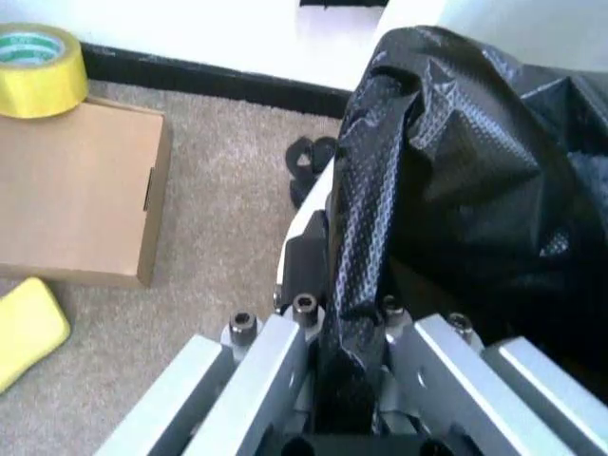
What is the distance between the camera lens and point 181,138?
503 millimetres

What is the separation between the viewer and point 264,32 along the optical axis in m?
0.450

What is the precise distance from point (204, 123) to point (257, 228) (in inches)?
6.64

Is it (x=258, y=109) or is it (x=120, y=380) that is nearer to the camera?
(x=120, y=380)

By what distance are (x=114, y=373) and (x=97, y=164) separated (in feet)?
0.667

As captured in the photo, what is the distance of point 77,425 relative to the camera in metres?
0.357

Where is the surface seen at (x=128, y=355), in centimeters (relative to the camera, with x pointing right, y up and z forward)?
(-22.5, -12.2, 39.1)

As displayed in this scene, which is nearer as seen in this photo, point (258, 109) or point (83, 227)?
point (83, 227)

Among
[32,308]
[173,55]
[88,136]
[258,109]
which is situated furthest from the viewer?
[258,109]

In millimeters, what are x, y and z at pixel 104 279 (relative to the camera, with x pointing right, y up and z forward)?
(-252, -48, 383)

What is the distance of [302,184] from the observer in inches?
20.76

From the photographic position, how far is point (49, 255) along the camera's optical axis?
1.159 ft

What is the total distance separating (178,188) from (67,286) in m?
0.173

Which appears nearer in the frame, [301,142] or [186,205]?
[186,205]

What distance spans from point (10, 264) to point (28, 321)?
0.173 feet

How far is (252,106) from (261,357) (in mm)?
516

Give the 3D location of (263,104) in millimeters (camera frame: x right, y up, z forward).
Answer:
(-71, 168, 551)

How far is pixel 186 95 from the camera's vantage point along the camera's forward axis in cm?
52.8

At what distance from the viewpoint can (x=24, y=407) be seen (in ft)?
1.152

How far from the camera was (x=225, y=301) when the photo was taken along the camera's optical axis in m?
0.440

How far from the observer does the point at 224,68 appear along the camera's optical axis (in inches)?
19.74

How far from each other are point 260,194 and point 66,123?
0.274m

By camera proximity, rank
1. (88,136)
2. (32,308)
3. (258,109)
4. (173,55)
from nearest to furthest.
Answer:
(32,308), (88,136), (173,55), (258,109)
